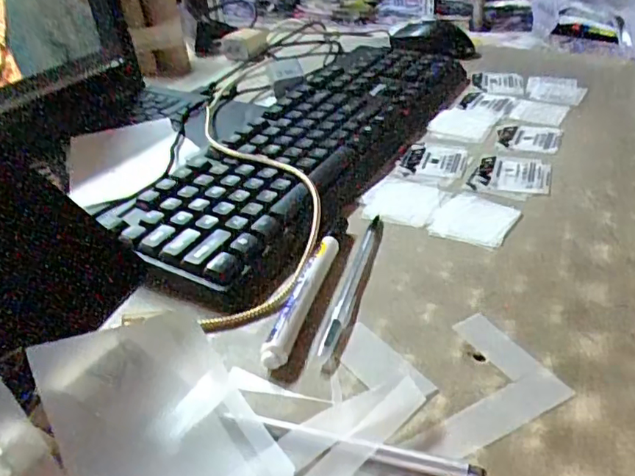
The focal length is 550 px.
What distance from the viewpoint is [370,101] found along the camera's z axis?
0.558 m

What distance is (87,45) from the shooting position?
0.614m

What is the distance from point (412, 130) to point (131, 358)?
0.360 metres

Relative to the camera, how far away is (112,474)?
0.761ft

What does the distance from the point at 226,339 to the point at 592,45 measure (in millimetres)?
2255

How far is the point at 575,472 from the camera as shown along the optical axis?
0.237m

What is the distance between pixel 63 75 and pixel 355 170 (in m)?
0.342

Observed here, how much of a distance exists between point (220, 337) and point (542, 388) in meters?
0.178

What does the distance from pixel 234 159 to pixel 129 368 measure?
0.236m

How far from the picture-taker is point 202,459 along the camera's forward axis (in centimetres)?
25.1

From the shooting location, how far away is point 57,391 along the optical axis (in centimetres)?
24.2

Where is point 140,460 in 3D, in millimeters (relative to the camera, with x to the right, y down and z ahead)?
(-77, 97, 241)

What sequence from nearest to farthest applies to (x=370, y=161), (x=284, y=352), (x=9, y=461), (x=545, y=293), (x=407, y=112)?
(x=9, y=461), (x=284, y=352), (x=545, y=293), (x=370, y=161), (x=407, y=112)

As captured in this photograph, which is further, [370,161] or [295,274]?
[370,161]

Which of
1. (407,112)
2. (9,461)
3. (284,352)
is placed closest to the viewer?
(9,461)

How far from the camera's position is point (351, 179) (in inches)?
17.88

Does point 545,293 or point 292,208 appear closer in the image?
point 545,293

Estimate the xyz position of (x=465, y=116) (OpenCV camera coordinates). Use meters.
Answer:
(0.150, -0.123, 0.563)

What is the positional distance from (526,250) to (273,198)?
0.183 meters

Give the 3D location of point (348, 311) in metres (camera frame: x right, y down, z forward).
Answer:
(0.019, 0.044, 0.331)

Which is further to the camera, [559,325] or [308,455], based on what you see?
[559,325]

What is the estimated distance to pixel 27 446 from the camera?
0.221 metres

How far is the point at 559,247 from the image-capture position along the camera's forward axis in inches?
14.77
